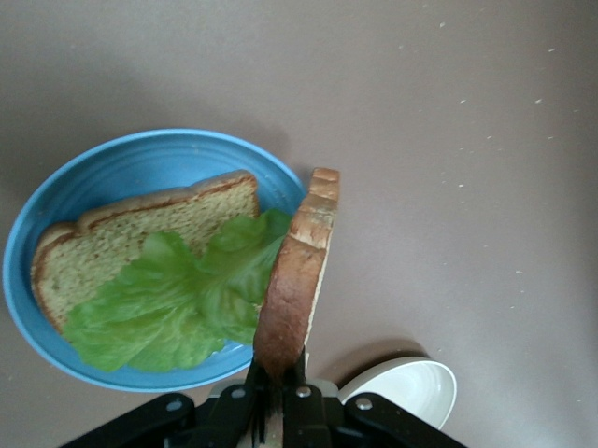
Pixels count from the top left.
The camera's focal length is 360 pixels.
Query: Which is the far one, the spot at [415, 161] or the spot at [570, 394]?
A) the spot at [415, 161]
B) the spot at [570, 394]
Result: B
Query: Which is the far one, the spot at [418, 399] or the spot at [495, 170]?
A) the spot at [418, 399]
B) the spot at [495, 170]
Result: A
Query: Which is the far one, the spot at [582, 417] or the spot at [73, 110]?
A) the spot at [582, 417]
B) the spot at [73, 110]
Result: A
